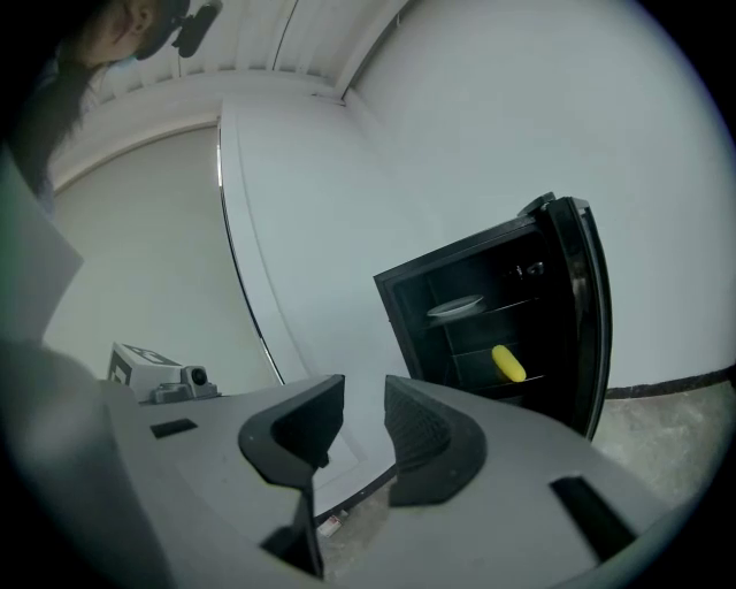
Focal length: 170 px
What's the depth to the point at (391, 266) (inches)? Digits only.
37.8

What's the depth to the point at (292, 229) (inches)? Digits only.
28.6

What's the depth to the point at (228, 373) (inches)? Digits only.
25.3

